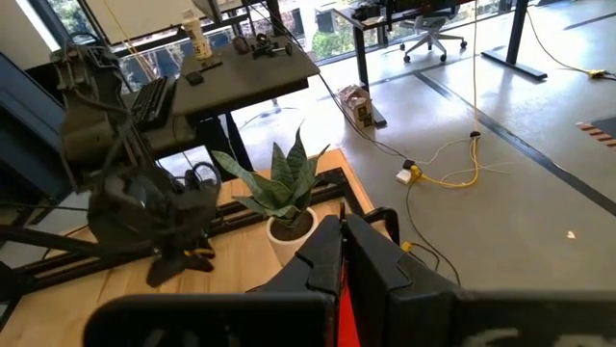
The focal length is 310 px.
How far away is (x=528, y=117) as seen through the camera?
2181 millimetres

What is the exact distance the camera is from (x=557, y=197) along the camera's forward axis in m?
1.624

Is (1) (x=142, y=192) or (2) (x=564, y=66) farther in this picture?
(2) (x=564, y=66)

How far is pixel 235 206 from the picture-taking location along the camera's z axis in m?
0.722

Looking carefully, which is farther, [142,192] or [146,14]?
[146,14]

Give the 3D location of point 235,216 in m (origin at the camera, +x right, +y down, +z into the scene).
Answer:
(-0.178, 0.097, 0.706)

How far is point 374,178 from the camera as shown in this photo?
2019mm

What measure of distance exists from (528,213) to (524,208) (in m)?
0.035

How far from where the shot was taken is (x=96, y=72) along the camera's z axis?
1.570 feet

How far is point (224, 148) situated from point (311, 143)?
58.51 inches

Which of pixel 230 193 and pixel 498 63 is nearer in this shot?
pixel 230 193

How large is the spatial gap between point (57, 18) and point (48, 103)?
888 millimetres

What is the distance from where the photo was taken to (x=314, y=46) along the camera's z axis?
3.522 metres

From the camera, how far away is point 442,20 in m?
3.153

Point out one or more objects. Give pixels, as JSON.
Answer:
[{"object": "orange strip", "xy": [347, 326]}]

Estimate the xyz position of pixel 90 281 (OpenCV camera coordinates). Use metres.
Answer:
(-0.472, 0.230, 0.653)

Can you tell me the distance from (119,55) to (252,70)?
2.378 meters

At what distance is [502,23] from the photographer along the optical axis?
3.581m
